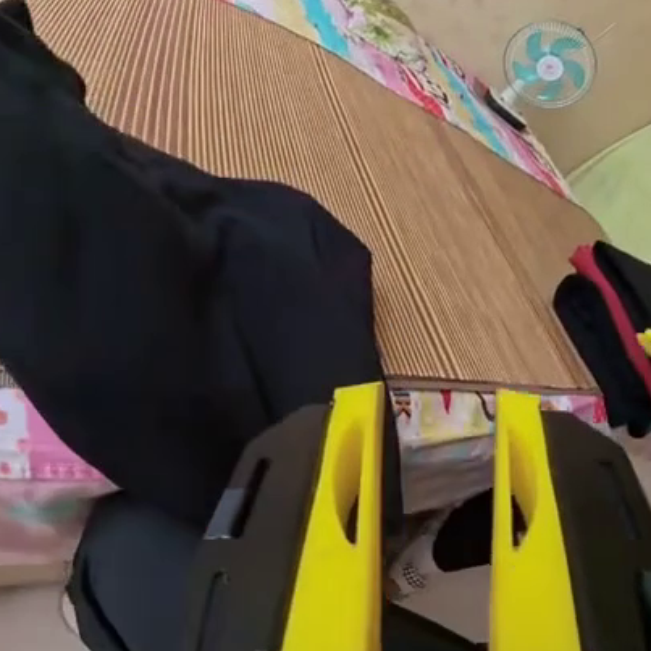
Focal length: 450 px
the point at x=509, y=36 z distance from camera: 176 cm
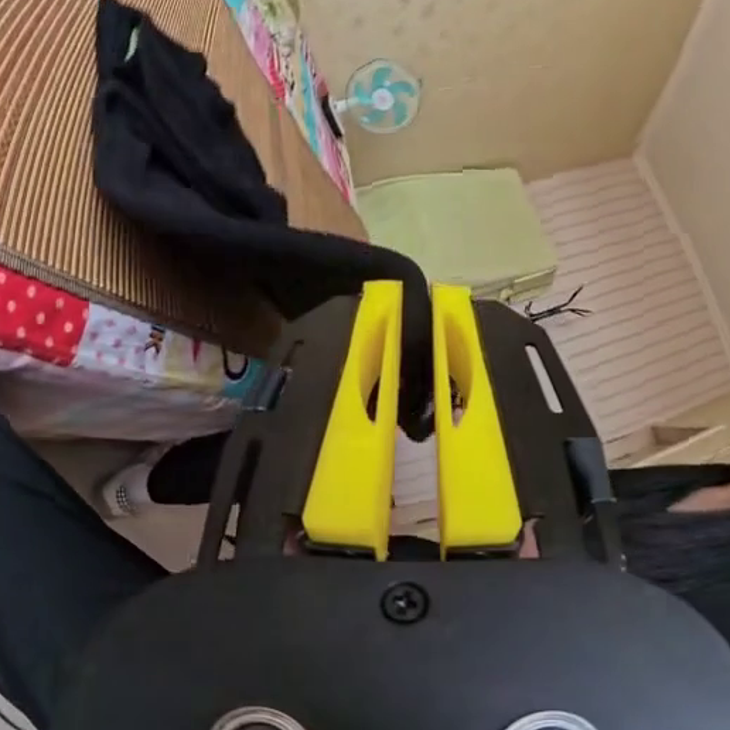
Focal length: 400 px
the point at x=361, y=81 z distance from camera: 168 cm
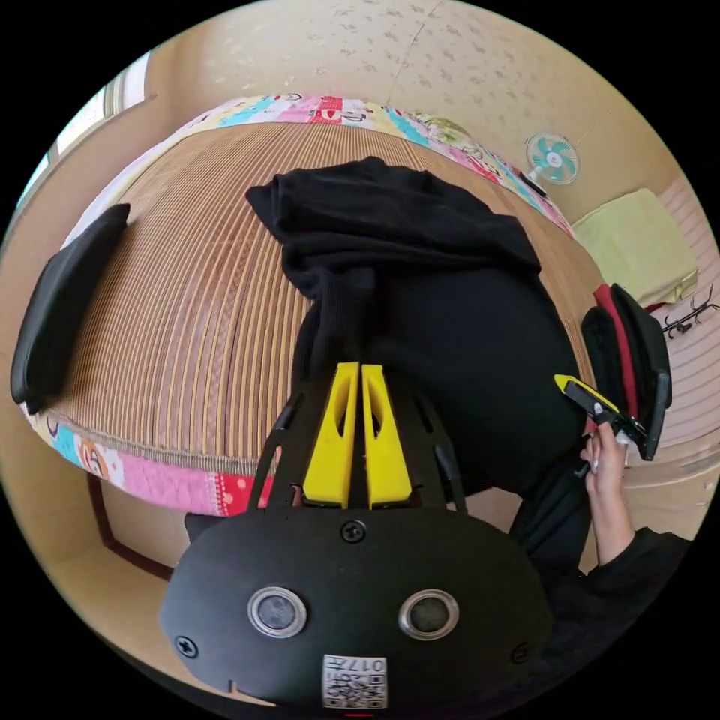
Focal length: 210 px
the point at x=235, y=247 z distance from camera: 23 cm
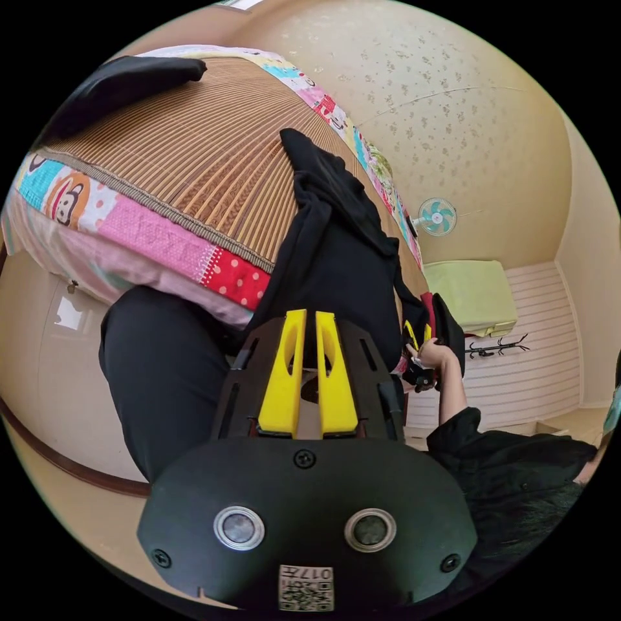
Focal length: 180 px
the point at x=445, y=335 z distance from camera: 66 cm
